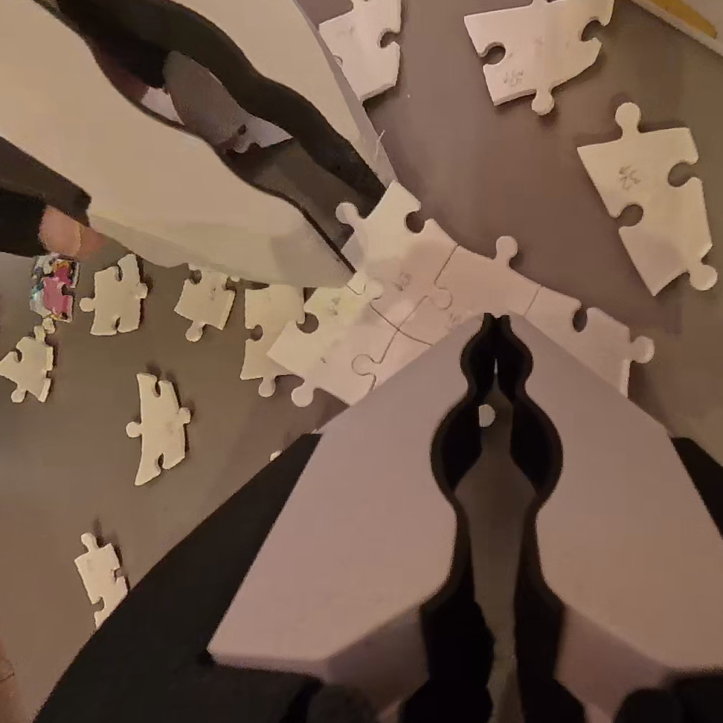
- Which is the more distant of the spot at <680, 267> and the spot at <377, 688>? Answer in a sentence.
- My answer is the spot at <680, 267>.
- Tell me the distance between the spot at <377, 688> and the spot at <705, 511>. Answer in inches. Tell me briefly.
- Estimated: 1.9 in.
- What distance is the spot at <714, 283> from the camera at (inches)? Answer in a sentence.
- That's 4.5 in.
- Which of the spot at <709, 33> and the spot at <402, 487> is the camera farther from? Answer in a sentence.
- That would be the spot at <709, 33>.
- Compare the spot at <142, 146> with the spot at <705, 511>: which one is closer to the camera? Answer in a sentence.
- The spot at <705, 511> is closest.
